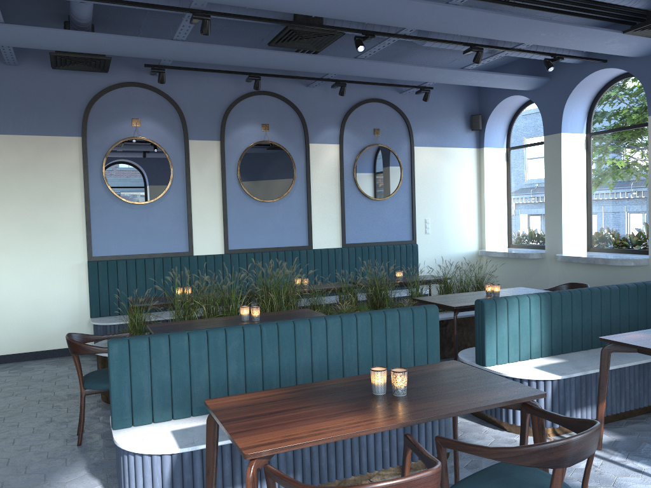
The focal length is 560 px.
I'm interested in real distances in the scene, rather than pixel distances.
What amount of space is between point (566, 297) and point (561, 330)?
0.27 m

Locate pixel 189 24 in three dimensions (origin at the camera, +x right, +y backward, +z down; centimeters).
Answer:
(-130, -539, -210)

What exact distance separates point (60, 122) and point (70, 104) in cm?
25

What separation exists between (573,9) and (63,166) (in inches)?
242

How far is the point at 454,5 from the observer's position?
16.7ft

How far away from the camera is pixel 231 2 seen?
15.2 ft

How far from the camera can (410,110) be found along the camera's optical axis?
8824 mm

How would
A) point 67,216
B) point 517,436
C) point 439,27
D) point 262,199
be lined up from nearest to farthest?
point 517,436, point 439,27, point 67,216, point 262,199

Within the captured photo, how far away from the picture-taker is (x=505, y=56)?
27.4ft

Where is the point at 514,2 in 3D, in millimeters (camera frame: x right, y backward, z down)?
(2004, -5973, -2563)

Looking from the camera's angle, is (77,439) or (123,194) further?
(123,194)

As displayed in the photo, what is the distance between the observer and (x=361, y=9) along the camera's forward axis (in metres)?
4.88

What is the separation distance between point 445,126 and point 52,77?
5726 millimetres

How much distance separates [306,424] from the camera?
2.30 meters

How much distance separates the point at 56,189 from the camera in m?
6.82

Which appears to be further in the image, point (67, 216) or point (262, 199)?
point (262, 199)

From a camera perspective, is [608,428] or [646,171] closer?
[608,428]

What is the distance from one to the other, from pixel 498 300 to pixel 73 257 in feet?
16.9

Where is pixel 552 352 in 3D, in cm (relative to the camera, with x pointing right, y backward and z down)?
(179, -446, 86)

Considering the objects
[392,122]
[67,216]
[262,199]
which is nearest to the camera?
[67,216]

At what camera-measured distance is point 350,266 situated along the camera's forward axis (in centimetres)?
838

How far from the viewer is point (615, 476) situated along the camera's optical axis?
11.0 feet

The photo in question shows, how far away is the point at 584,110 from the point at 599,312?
14.2ft
